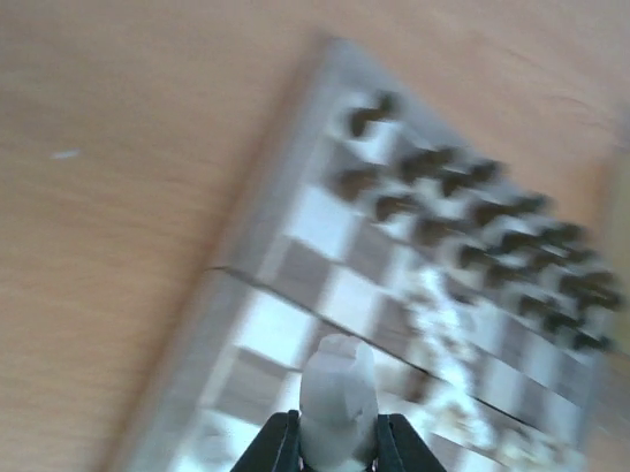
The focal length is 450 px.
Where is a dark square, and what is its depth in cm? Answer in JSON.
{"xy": [250, 391], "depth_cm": 20.1}
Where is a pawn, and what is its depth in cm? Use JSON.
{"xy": [384, 109], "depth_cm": 21.5}
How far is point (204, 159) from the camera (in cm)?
22.4
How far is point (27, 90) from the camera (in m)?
0.188
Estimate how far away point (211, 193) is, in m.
0.225
